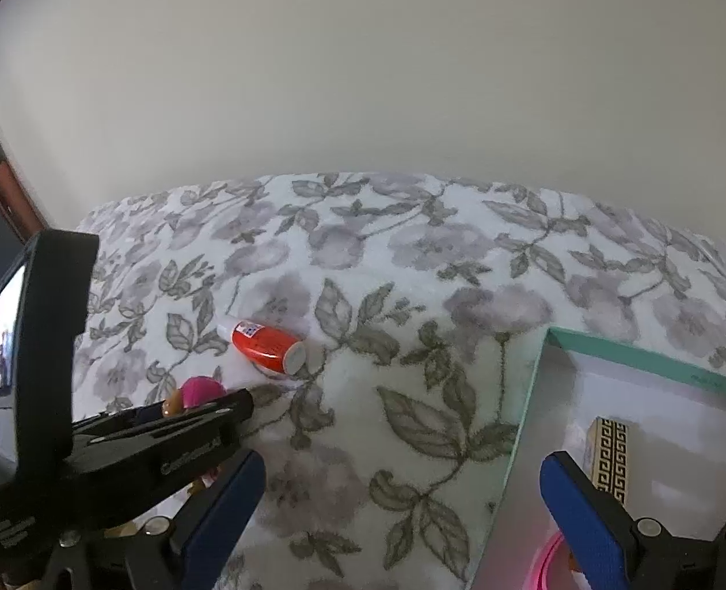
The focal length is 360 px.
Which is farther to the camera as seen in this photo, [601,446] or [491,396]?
[491,396]

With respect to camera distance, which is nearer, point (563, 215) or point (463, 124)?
point (563, 215)

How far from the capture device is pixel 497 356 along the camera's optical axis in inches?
7.75

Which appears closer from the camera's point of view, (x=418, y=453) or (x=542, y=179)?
(x=418, y=453)

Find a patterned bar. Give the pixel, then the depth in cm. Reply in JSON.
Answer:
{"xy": [609, 455], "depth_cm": 12.2}

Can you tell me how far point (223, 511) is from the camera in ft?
0.241

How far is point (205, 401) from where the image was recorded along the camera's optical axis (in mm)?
182

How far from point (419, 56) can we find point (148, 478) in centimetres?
36.2

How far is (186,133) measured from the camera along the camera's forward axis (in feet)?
1.482

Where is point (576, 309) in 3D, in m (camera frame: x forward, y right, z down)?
(0.206, 0.141, 0.005)

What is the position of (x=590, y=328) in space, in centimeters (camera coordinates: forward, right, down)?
(19.4, 14.6, 1.7)

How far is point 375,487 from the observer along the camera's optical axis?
0.162 m

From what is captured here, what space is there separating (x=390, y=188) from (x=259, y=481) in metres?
0.298

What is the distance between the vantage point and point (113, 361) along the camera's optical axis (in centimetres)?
27.4

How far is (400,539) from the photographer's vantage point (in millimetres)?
141

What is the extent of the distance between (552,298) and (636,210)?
0.559 ft

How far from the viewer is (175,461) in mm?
99

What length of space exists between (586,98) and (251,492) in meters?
0.362
